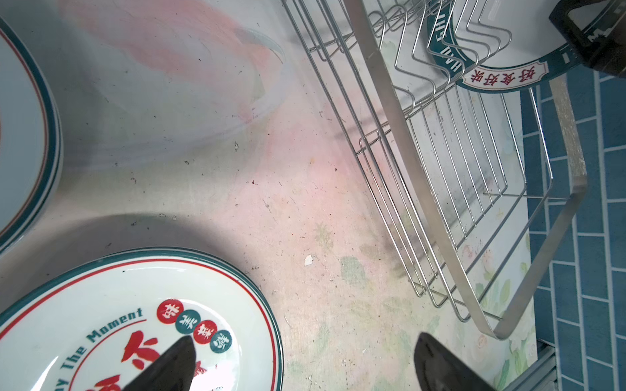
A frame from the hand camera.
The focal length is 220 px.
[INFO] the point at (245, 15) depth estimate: 240 millimetres
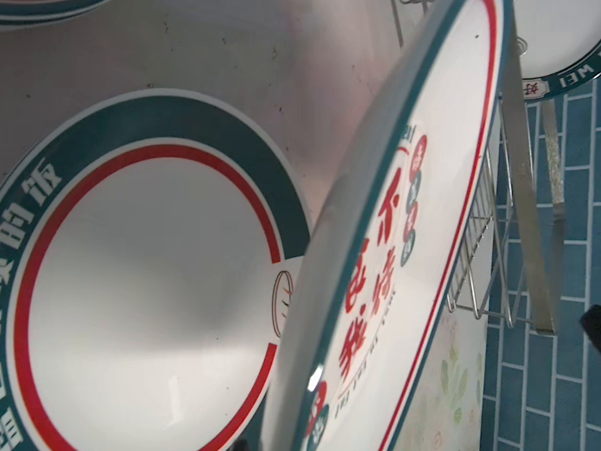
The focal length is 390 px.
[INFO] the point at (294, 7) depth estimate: 297 millimetres
